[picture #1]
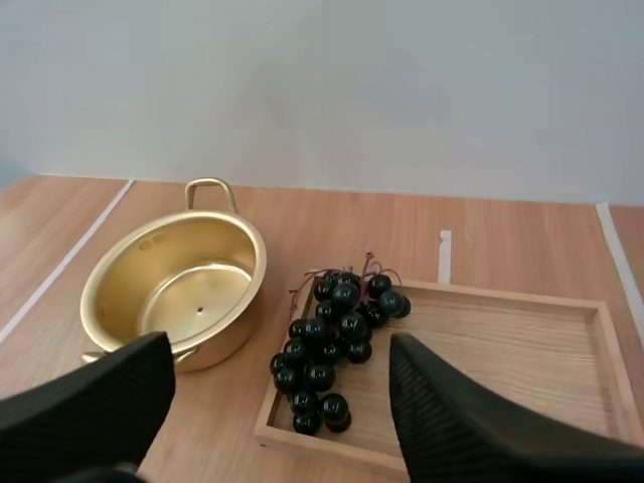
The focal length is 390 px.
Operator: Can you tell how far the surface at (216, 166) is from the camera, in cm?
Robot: 51.9
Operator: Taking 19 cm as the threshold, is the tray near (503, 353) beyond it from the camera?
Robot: Yes.
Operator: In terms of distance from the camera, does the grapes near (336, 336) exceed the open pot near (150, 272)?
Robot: No.
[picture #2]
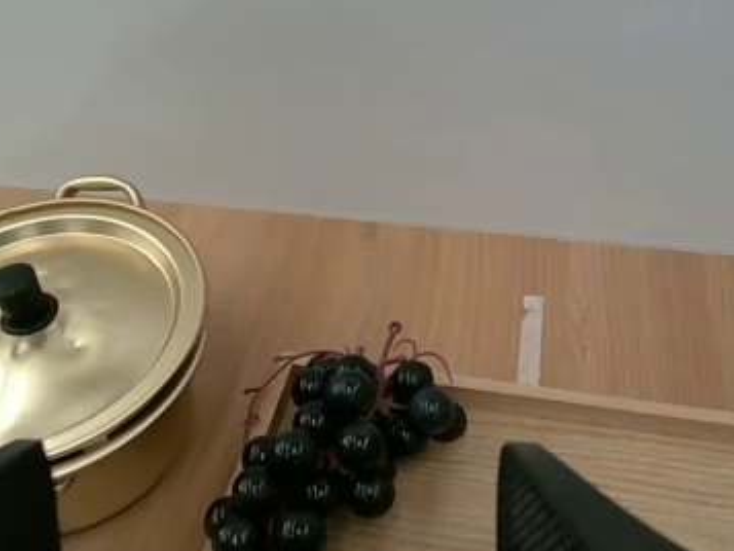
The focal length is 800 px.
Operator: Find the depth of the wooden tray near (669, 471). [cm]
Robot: 37.8
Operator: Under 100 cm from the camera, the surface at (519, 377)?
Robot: Yes.
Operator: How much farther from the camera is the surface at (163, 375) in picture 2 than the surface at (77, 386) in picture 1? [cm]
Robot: 27.4
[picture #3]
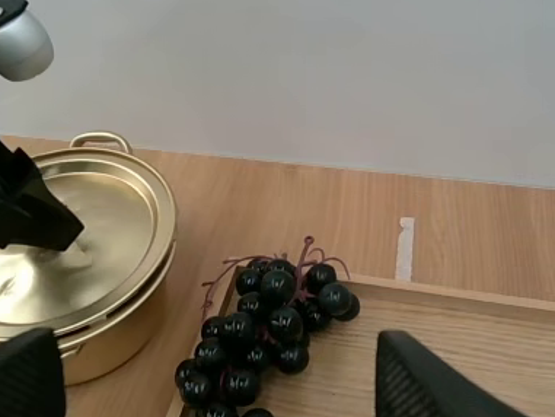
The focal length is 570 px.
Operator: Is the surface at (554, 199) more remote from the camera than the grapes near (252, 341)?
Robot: Yes.
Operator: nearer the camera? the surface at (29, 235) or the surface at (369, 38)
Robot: surface at (29, 235)
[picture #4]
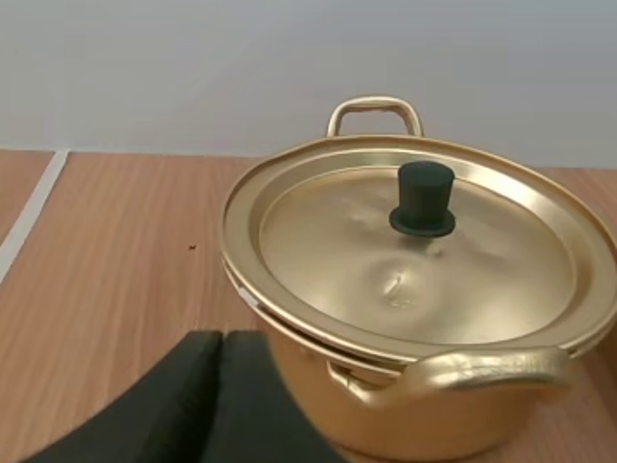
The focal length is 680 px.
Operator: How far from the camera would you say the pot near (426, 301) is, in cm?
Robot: 25.5
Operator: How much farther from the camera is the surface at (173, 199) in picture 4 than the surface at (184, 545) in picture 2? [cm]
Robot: 6.8
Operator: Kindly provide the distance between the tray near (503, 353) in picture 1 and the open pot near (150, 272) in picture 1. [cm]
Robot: 34.5
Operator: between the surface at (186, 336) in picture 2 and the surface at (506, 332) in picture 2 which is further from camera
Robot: surface at (506, 332) in picture 2
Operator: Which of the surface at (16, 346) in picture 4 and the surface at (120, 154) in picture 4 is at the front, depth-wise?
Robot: surface at (16, 346) in picture 4
